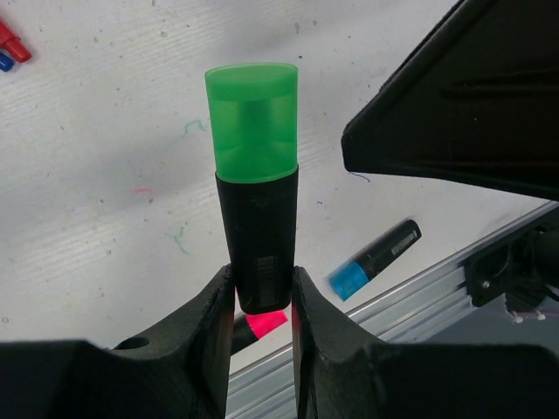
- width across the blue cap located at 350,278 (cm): 3.4
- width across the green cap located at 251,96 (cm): 2.5
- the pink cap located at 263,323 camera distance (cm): 30.8
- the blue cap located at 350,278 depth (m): 0.329
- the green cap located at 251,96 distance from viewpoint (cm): 9.1
